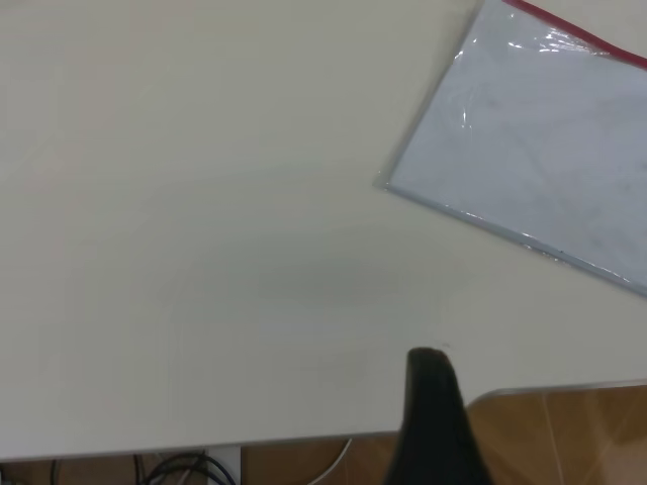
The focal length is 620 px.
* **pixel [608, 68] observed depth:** 58.3 centimeters
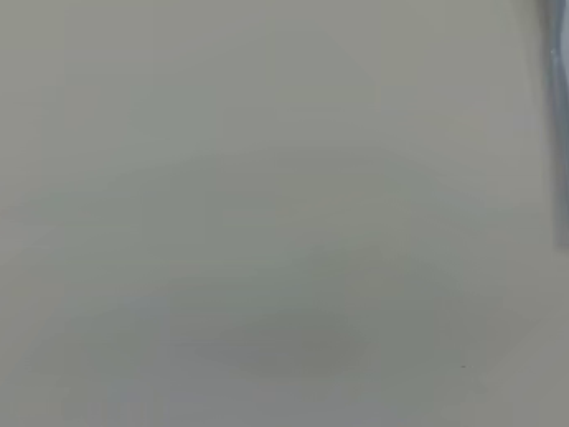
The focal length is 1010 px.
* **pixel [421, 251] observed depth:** 51.9 centimeters
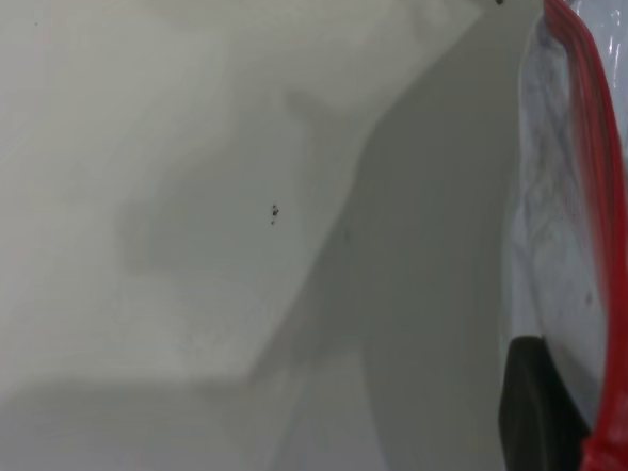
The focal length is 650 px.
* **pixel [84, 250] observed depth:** 23.2 centimeters
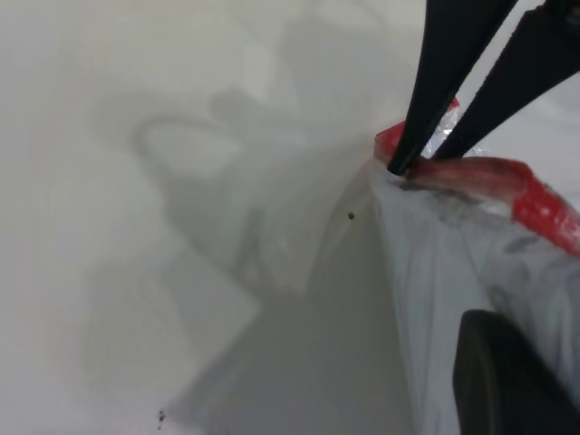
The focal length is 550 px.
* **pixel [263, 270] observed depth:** 29.0 centimeters
